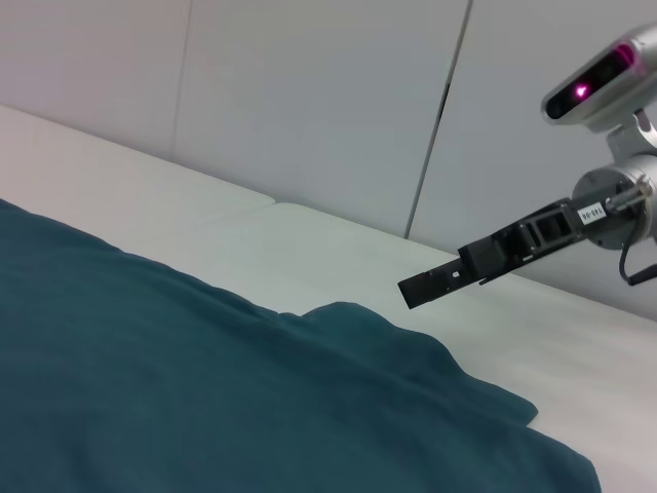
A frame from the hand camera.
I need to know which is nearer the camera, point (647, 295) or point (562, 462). Point (562, 462) is in front.
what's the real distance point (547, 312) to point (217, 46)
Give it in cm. I'd say 57.0 cm.
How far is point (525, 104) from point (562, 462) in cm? Around 49.1 cm.
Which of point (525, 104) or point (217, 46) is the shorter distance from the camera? Should be point (525, 104).
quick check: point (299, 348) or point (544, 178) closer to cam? Closer: point (299, 348)
